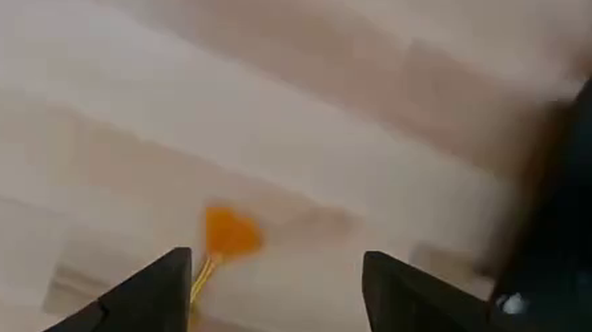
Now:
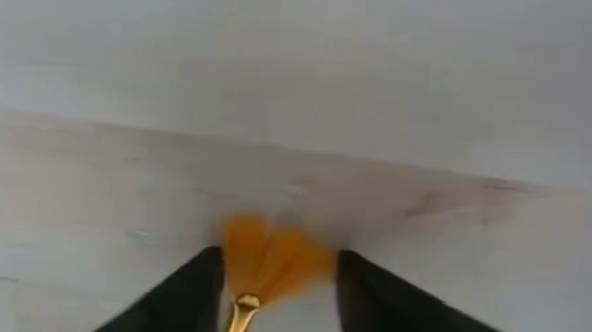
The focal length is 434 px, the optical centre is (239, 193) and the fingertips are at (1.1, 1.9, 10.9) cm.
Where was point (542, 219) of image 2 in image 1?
[364, 237]
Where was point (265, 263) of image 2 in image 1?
[231, 236]
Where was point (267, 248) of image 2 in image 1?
[234, 227]
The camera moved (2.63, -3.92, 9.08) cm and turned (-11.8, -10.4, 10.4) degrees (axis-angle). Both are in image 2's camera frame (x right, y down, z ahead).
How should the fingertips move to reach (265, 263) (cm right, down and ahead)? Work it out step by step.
Same point in image 1: (231, 236)
Lens distortion: small
Corrected for the turn = (231, 236) rotated by (11.8, 10.4, -10.4) degrees = (310, 140)
Shift in y = 140 - 263 = -123 px
Pixels from centre = 140 - 193 = -53 px
Depth = (focal length * move down - pixels from centre * move ahead) / shift = (434 * (-3.92) - (-53) * 9.08) / (-123) = (-1701.28 - (-481.24)) / (-123) = -1220.04 / (-123) = 9.9 cm
Right of the camera = (x - centre x) * depth / focal length = (265 - 239) * 9.9 / 434 = 0.6 cm
Down from the camera = (y - centre y) * depth / focal length = (263 - 193) * 9.9 / 434 = 1.6 cm
Offset = (right, down, depth) - fingertips = (0.6, 1.6, 9.9) - (1.1, 1.9, 10.9) = (-0.5, -0.3, -1.0) cm
Would the fingertips close on that exact spot? yes
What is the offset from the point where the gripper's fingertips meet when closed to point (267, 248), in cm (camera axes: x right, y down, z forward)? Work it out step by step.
Same point in image 1: (234, 227)
Lens distortion: small
Corrected for the turn = (234, 227) rotated by (11.8, 10.4, -10.4) degrees = (312, 130)
Shift in y = 130 - 248 = -118 px
Pixels from centre = 130 - 193 = -63 px
Depth = (focal length * move down - pixels from centre * move ahead) / shift = (434 * (-3.92) - (-63) * 9.08) / (-118) = (-1701.28 - (-572.04)) / (-118) = -1129.24 / (-118) = 9.6 cm
Right of the camera = (x - centre x) * depth / focal length = (267 - 239) * 9.6 / 434 = 0.6 cm
Down from the camera = (y - centre y) * depth / focal length = (248 - 193) * 9.6 / 434 = 1.2 cm
Offset = (right, down, depth) - fingertips = (0.6, 1.2, 9.6) - (1.1, 1.9, 10.9) = (-0.5, -0.7, -1.3) cm
Would the fingertips close on that exact spot? maybe
